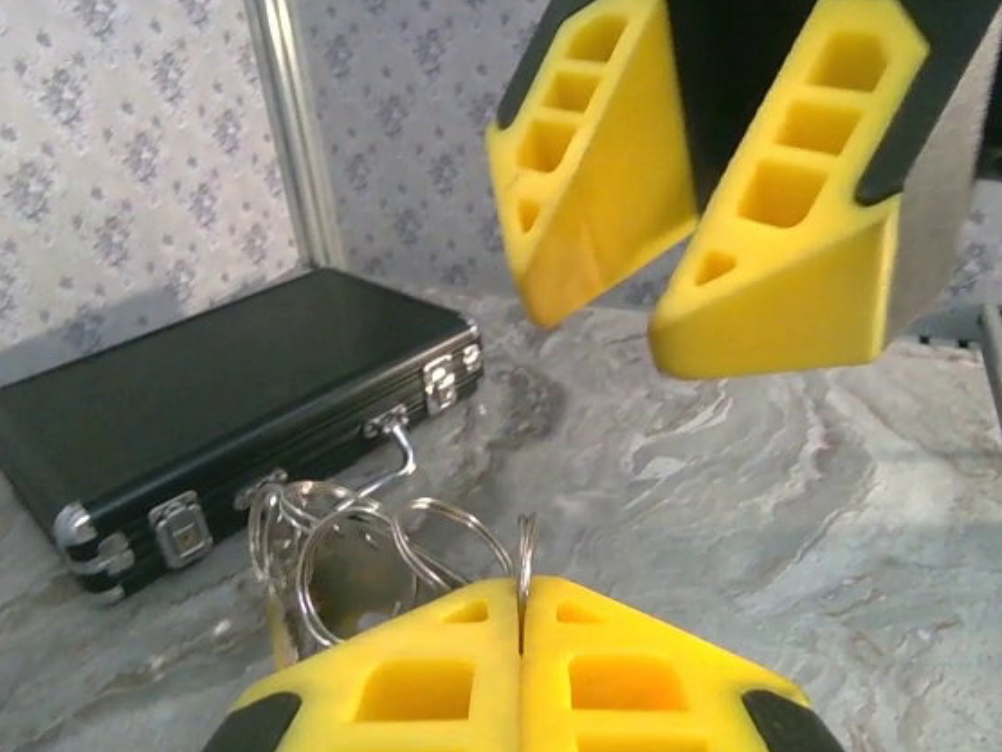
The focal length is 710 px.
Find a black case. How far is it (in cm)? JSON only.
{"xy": [134, 448], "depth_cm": 40.6}
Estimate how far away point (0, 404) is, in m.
0.461
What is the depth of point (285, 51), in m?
0.794
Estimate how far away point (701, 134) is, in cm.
15.5
